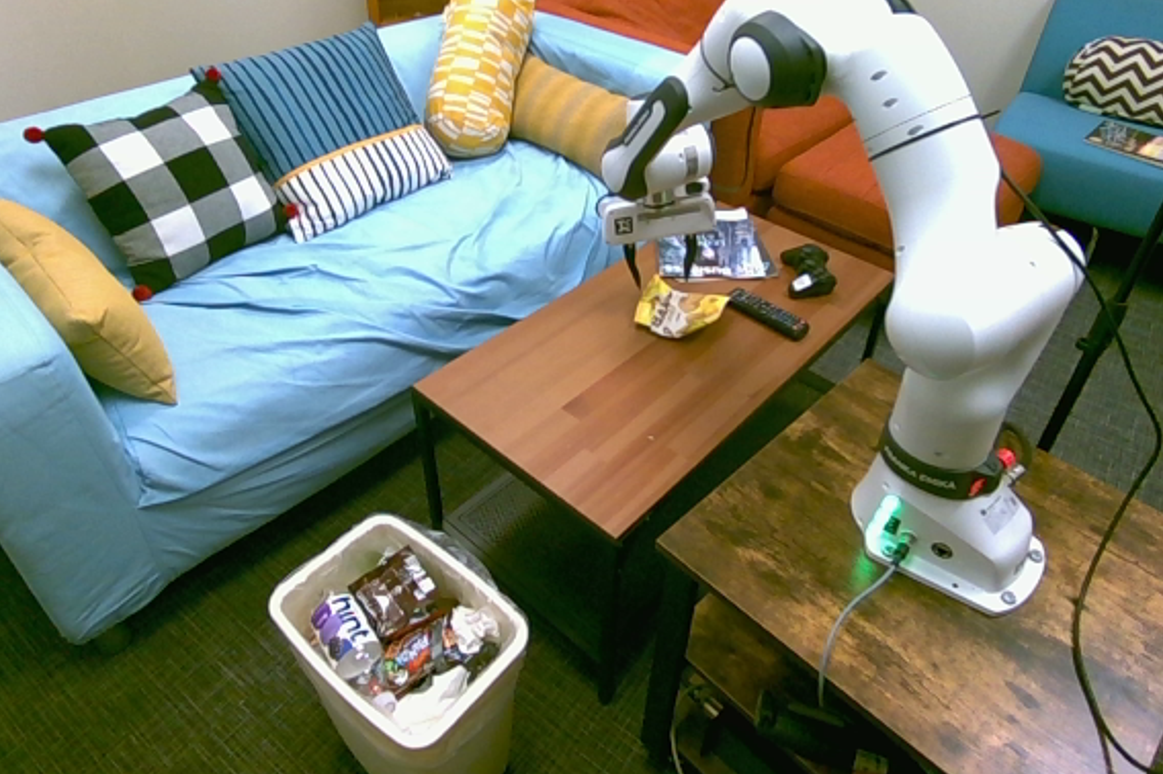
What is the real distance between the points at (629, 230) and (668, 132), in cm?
32.3
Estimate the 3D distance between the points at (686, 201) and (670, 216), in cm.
4.1
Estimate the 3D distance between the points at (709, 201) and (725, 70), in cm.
39.4
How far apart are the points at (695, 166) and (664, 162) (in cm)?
5.5
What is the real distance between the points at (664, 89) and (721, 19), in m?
0.123
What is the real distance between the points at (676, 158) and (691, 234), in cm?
23.3
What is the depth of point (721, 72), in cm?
101.4
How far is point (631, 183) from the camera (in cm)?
119.6
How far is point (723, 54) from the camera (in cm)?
99.2
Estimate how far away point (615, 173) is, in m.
1.208
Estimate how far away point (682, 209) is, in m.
1.390
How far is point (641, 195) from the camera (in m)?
1.215
